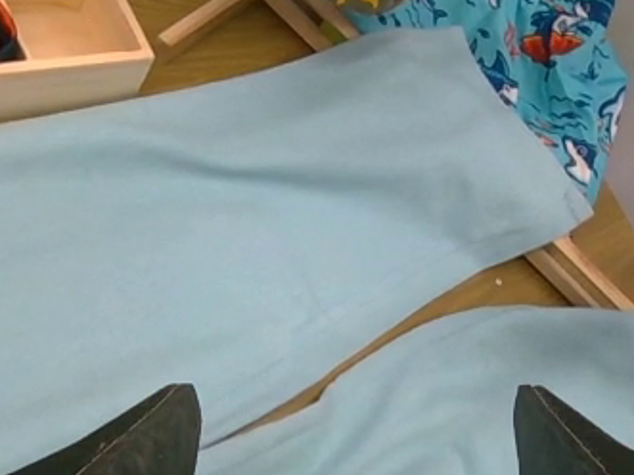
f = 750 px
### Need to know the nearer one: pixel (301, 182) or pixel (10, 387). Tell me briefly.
That would be pixel (10, 387).

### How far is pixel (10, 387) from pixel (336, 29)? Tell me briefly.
They're about 382 millimeters apart.

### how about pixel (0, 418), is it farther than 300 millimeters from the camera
Yes.

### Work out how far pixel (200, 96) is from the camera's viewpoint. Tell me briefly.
571 millimeters, roughly.

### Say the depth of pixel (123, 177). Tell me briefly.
Roughly 520 millimeters.

